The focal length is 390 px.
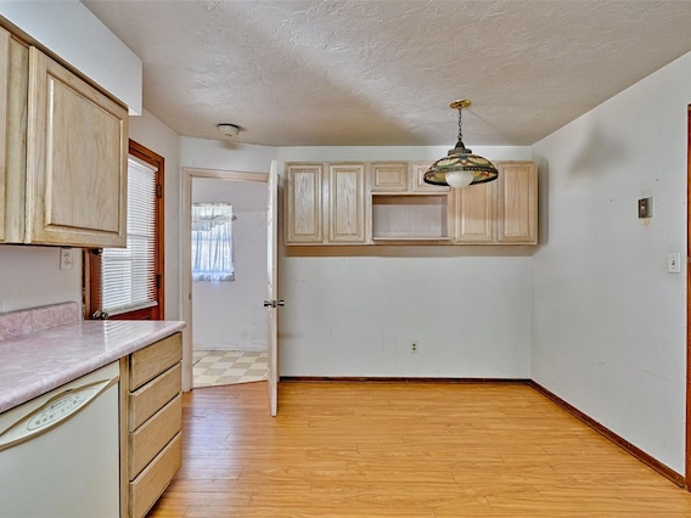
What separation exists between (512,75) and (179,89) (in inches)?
82.8

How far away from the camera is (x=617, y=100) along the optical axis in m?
2.66

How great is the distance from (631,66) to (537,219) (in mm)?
1559

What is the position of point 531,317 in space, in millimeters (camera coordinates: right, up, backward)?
(1837, -585, -3903)

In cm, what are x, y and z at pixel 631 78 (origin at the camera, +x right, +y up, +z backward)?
(175, 111, -242)

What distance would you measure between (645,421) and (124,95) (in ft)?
11.6

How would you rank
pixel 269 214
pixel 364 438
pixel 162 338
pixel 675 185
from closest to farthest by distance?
pixel 162 338, pixel 675 185, pixel 364 438, pixel 269 214

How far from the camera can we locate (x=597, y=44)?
6.63 feet

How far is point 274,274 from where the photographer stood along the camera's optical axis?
3.09 metres

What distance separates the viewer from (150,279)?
3.10 m

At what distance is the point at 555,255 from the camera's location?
11.4 ft

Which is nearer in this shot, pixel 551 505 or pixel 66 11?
pixel 66 11

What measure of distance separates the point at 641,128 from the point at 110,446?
3.30 meters

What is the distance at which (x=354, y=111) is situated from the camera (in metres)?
2.93

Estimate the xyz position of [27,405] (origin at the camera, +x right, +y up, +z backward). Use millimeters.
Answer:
(-930, -428, -1109)

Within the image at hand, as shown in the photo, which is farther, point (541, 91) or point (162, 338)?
point (541, 91)

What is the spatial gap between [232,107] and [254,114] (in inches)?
7.9

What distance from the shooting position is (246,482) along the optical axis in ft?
7.07

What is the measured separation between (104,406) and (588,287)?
319cm

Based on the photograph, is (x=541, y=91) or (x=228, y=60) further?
(x=541, y=91)

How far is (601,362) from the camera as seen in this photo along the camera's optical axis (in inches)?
112

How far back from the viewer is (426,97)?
270 cm

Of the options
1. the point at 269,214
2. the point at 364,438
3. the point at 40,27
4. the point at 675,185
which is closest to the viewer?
the point at 40,27
